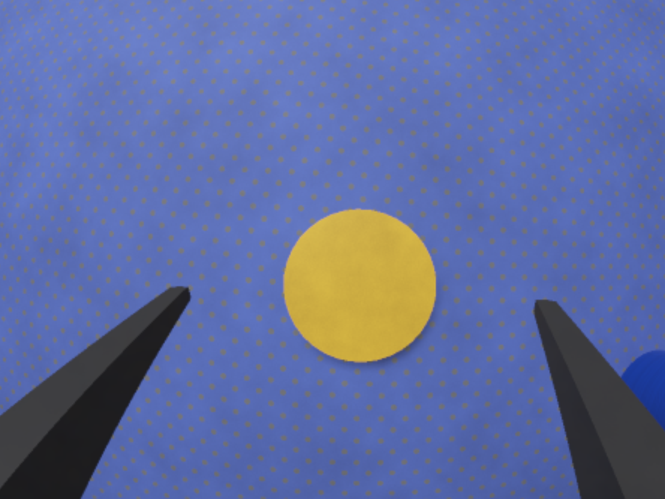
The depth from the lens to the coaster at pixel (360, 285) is twenty-eight centimetres.
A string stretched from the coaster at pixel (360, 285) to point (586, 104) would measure twenty-two centimetres.
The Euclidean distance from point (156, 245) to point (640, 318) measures thirty-five centimetres.
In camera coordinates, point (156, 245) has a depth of twenty-nine centimetres.
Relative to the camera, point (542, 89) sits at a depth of twenty-nine centimetres.
